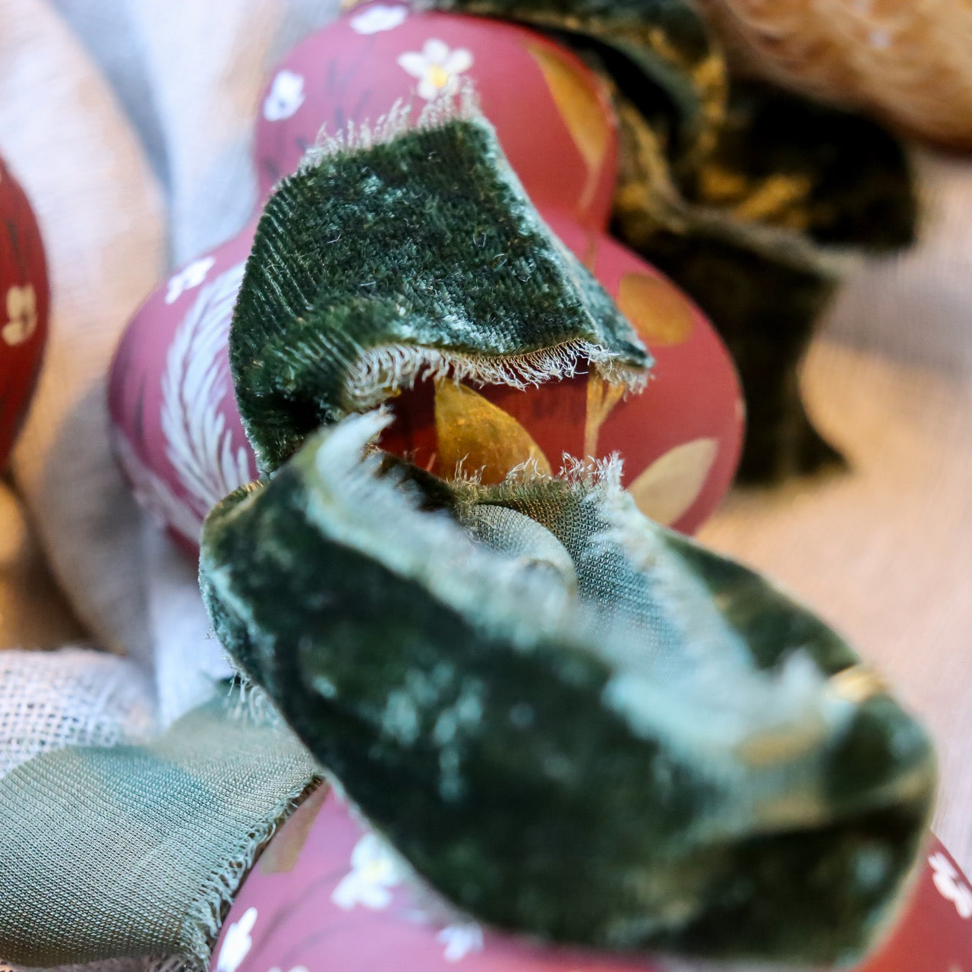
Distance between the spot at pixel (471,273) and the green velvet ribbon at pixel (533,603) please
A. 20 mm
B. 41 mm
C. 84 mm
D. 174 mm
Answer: B.
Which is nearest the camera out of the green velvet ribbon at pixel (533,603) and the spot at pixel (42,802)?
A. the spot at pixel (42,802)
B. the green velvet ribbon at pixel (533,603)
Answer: B.
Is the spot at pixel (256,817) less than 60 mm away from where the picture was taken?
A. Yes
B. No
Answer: B.
